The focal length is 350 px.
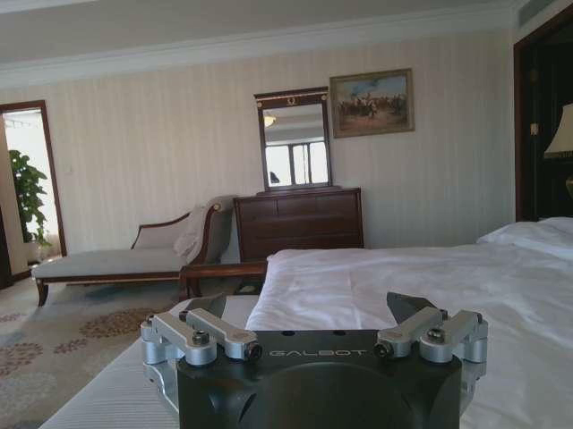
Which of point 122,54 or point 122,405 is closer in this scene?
point 122,405

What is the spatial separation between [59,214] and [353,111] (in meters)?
3.413

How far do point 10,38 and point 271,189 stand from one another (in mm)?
2734

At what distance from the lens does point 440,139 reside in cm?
349.7

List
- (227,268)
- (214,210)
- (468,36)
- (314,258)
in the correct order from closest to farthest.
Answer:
1. (314,258)
2. (227,268)
3. (214,210)
4. (468,36)

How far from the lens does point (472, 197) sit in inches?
138.79

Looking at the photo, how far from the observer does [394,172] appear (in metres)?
3.571

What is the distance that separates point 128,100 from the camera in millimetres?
3737

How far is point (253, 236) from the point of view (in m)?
3.290

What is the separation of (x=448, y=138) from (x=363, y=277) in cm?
282.7

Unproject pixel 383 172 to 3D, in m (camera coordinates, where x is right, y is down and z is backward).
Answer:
(0.964, -0.476, -3.582)

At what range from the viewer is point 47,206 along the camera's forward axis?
16.430ft

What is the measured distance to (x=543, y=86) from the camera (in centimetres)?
316.6

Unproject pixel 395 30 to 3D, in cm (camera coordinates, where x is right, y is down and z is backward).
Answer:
(104.0, -185.0, -342.1)

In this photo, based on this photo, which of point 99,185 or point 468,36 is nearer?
point 468,36

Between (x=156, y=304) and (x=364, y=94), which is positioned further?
(x=364, y=94)

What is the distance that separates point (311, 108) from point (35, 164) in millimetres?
3779

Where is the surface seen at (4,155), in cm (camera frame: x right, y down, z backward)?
(-343.1, -77.1, -421.0)

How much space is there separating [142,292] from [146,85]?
215.6cm

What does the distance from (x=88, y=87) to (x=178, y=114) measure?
1.048 meters

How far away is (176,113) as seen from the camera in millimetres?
3707

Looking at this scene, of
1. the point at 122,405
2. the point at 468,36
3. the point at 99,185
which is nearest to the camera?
the point at 122,405

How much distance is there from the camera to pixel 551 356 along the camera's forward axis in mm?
656
